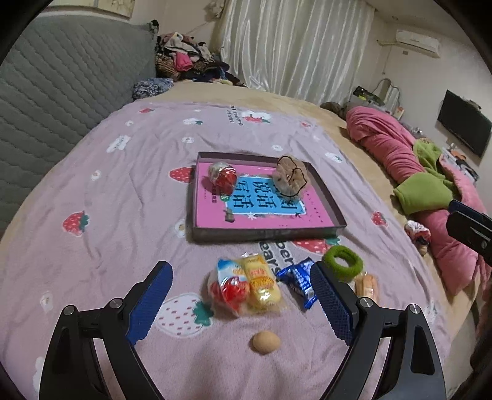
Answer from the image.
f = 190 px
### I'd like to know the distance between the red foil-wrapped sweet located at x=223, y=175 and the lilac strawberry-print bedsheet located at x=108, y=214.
23.6 cm

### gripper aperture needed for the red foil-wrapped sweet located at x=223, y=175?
6.2 cm

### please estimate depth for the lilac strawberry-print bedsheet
28.5 cm

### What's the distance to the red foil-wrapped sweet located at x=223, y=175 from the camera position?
36.8 cm

